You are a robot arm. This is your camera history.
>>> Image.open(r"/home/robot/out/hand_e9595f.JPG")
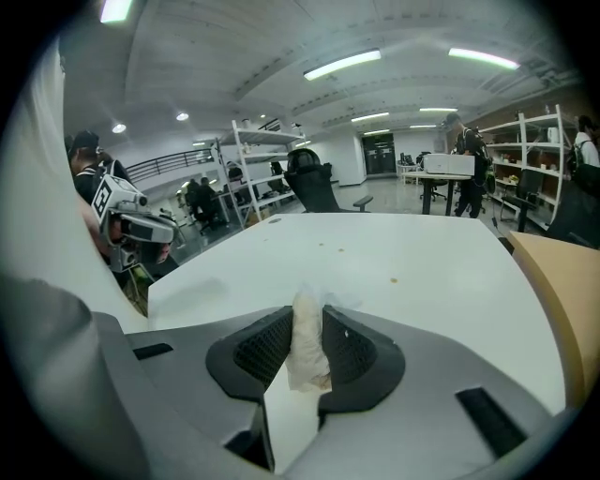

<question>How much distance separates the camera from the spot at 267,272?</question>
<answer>10.7 in</answer>
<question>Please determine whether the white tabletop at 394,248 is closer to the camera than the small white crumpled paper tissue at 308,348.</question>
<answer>no</answer>
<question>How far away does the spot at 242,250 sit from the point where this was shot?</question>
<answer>15.4 in</answer>
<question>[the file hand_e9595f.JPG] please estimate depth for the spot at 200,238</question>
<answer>109.7 in</answer>
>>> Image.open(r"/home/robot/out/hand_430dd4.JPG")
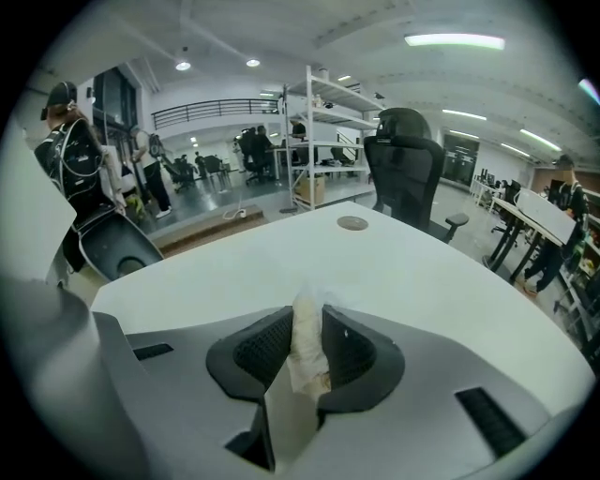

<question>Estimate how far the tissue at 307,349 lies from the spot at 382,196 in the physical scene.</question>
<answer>34.7 in</answer>
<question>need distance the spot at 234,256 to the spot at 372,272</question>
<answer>7.4 in</answer>
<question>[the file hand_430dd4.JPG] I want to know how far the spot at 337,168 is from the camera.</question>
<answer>81.4 in</answer>
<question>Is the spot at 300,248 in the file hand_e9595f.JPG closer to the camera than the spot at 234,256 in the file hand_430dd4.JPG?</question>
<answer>no</answer>
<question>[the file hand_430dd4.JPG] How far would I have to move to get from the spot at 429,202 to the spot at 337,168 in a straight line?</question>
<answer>71.6 in</answer>
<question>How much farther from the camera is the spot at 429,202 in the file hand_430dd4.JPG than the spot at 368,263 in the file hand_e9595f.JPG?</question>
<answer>11.3 in</answer>
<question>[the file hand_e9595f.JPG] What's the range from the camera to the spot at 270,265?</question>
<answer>11.4 in</answer>
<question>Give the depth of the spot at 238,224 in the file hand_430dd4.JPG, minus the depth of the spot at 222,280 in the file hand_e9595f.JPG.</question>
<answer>56.6 in</answer>
